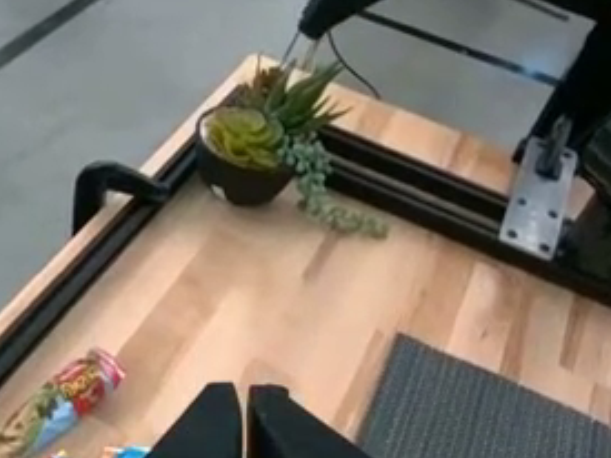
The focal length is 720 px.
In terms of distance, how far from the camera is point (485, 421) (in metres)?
0.56

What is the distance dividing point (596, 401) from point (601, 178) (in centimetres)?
18.0

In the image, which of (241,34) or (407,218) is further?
(241,34)

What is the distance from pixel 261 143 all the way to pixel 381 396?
0.23m

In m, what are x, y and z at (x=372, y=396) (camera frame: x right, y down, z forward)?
(0.048, 0.127, 0.551)

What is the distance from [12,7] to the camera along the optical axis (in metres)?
2.44

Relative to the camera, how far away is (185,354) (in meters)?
0.53

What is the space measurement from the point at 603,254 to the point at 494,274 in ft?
0.30

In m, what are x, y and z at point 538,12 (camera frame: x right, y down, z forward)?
(0.939, -0.889, 3.275)

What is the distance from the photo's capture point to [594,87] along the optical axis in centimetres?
92.6

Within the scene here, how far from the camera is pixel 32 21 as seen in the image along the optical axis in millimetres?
2396

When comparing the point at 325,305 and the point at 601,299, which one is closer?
the point at 325,305

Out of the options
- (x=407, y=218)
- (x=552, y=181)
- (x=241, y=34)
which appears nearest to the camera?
(x=407, y=218)

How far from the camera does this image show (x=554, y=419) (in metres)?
0.58

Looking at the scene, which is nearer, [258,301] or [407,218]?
[258,301]

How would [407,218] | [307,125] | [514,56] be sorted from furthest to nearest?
1. [514,56]
2. [407,218]
3. [307,125]

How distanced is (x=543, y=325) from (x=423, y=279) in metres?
0.11

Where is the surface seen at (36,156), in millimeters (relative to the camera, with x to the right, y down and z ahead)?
(-743, -203, 1918)

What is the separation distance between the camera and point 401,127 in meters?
0.82

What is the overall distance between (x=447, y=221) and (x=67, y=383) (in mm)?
390

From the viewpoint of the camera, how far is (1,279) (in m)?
1.58

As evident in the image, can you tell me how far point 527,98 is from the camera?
9.000ft

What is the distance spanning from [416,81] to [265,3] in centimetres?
65.6
